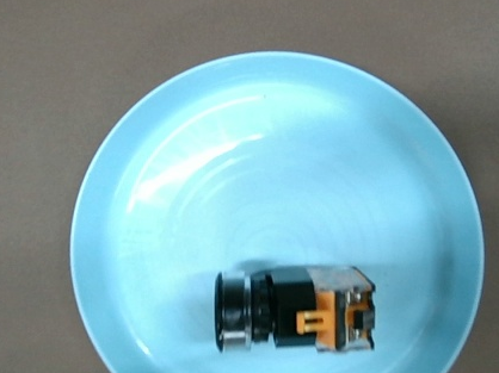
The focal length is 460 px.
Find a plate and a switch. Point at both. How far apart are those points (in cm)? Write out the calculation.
Plate: at (276, 163), depth ≈ 21.3 cm
Switch: at (299, 311), depth ≈ 19.0 cm
Offset across the image ≈ 6.4 cm
Depth offset = 21.3 - 19.0 = 2.3 cm
Distance = √(offset across the image² + depth offset²) = √(6.4² + 2.3²) = 6.8 cm
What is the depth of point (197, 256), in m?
0.222
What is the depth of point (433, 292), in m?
0.216
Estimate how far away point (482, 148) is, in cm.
21.2
